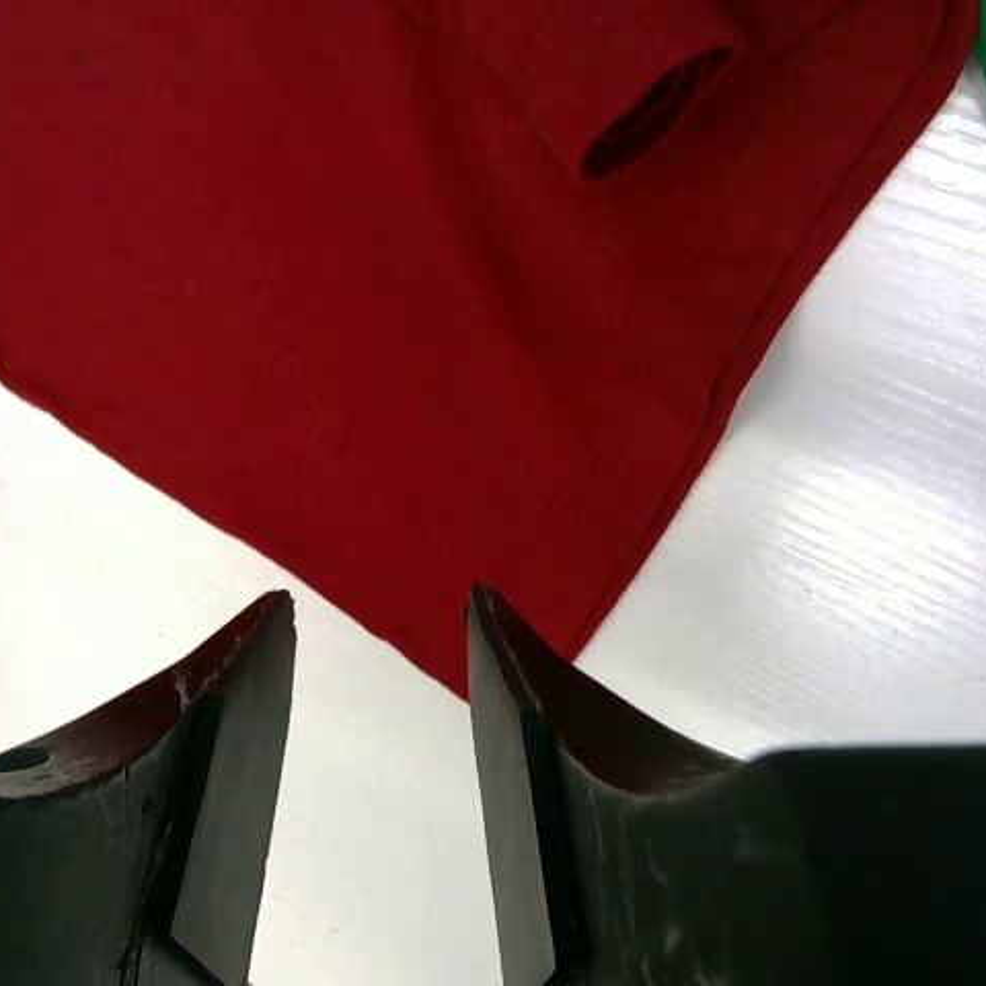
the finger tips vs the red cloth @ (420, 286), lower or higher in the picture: lower
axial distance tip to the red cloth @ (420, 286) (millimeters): 104
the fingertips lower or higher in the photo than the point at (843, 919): higher
